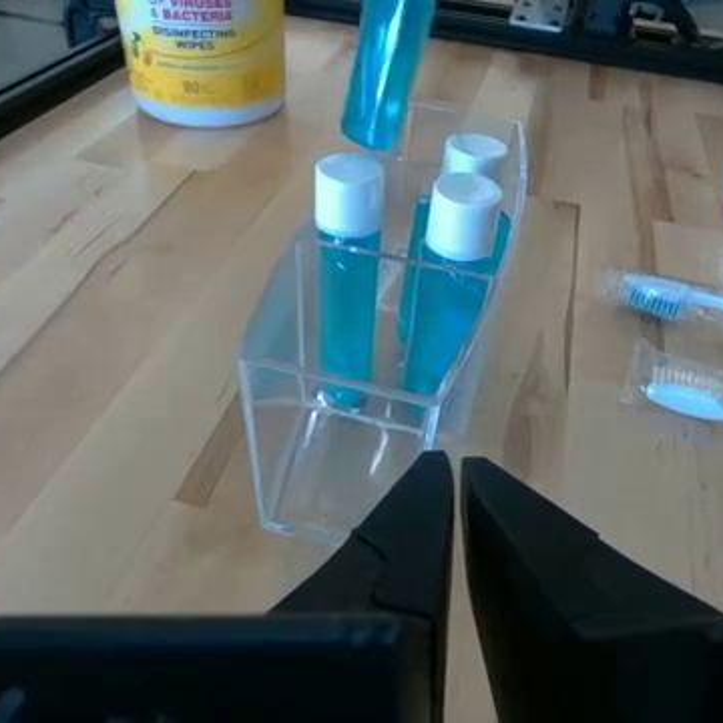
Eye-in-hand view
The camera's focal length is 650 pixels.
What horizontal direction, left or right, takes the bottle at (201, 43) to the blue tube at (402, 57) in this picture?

right

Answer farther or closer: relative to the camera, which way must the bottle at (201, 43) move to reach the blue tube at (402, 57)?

closer

